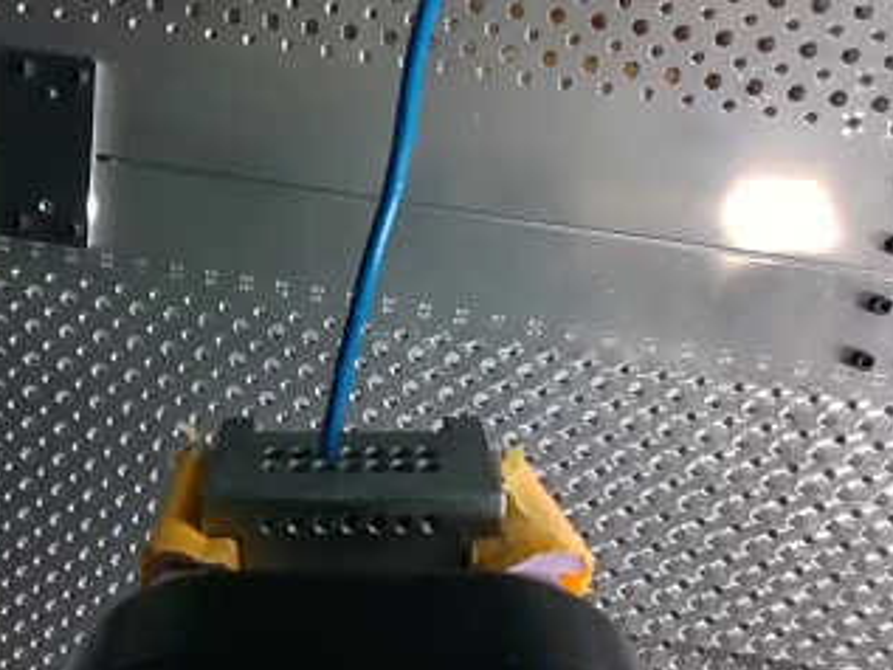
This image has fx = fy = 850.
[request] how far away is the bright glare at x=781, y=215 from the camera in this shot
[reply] About 42.9 centimeters from the camera.
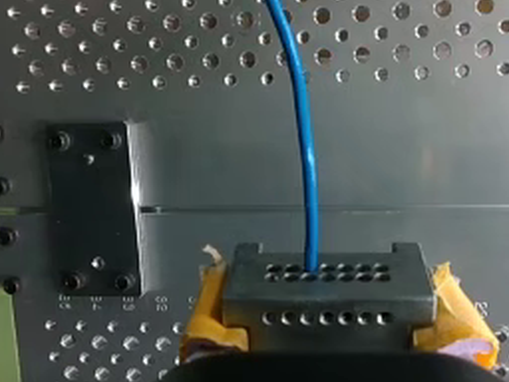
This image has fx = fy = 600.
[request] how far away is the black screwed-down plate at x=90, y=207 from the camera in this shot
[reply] About 34.0 centimeters from the camera.
